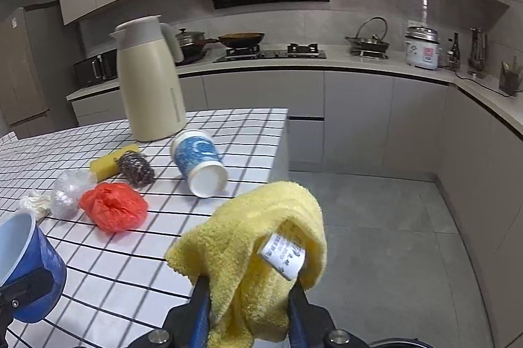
Query: If a background remover erased everything farther away than the nearer of the blue cup located at (15, 249) and the blue-patterned cup located at (194, 152), would the blue cup located at (15, 249) survive?
Options: no | yes
Result: yes
Query: With pixel rows counted downward from the top edge, which has the larger row number, the blue-patterned cup located at (194, 152) or the blue cup located at (15, 249)?
Options: the blue cup | the blue-patterned cup
Result: the blue cup
Query: Hit the blue cup located at (15, 249) sideways toward the farthest side edge of the frame. Which way is that, left or right?
Options: left | right
Result: right
Query: If the blue-patterned cup located at (194, 152) tows the blue cup located at (15, 249) behind it, which way is the pair heading in the image, right or left?
Options: right | left
Result: right
Query: Relative to the red bag located at (117, 209), is steering to the right a move toward or away from it?
Options: toward | away from
Result: away from
